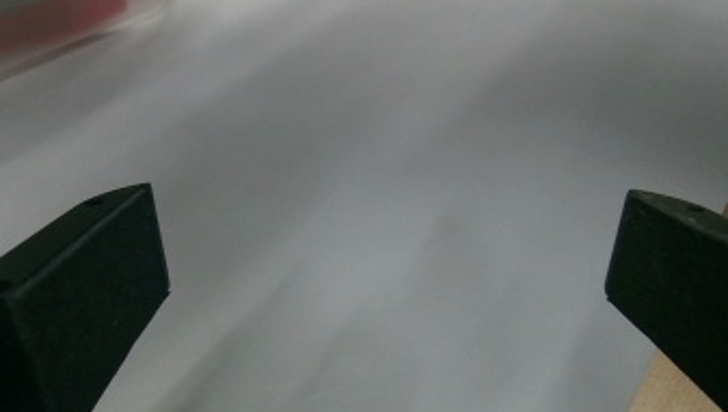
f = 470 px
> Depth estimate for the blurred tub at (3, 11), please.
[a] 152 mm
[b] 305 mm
a
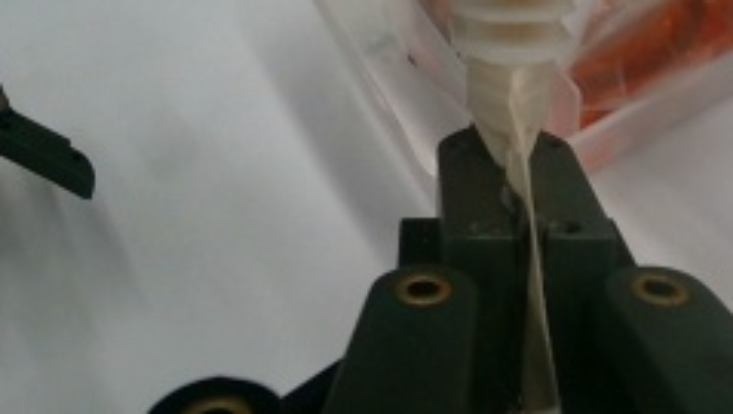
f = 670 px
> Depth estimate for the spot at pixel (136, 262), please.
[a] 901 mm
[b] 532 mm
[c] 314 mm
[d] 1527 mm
c
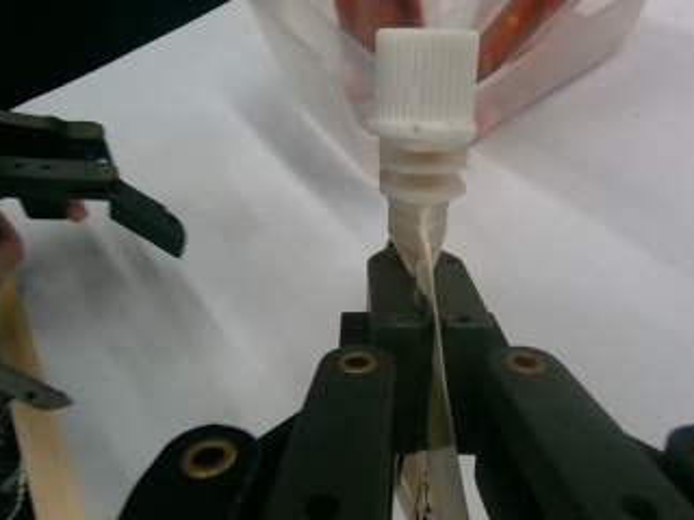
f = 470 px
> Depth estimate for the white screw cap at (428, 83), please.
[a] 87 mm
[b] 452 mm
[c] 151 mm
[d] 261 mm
a
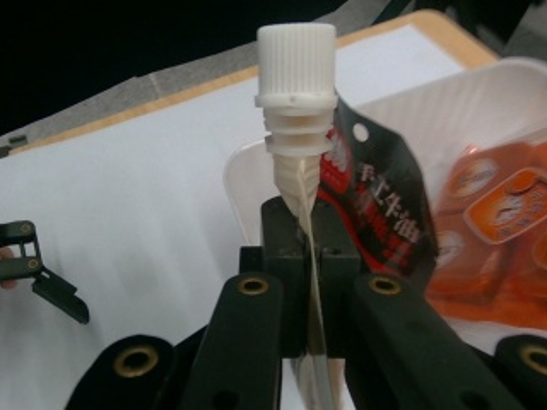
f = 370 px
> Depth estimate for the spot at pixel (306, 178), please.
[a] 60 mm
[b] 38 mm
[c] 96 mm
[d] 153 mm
c
